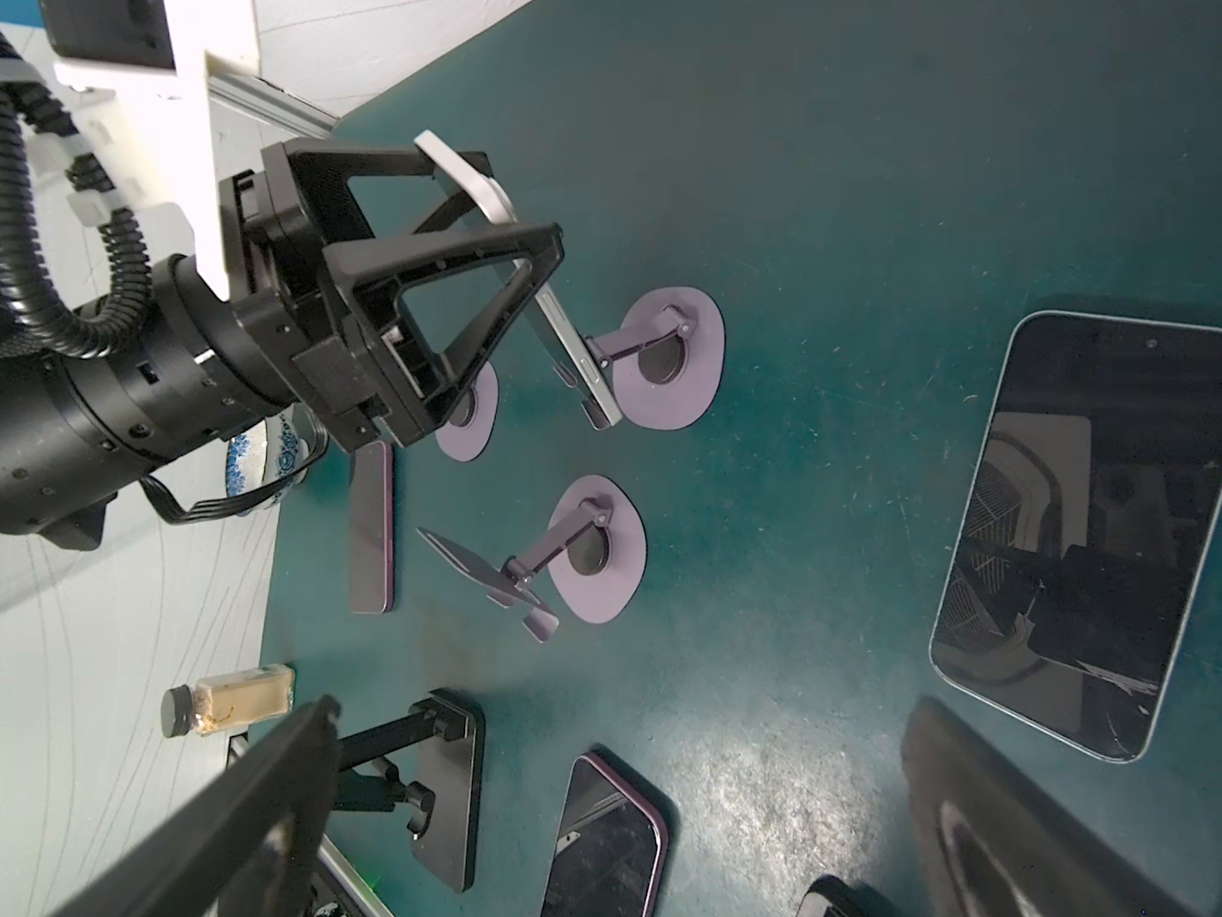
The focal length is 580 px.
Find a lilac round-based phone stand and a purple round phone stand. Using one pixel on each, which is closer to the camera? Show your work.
Lilac round-based phone stand: pixel (462, 438), depth ≈ 48.8 cm
Purple round phone stand: pixel (599, 596), depth ≈ 37.2 cm
Depths: 37.2 < 48.8
Closer to the camera: purple round phone stand
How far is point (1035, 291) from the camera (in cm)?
24.5
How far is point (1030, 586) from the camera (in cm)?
23.1
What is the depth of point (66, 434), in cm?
18.3
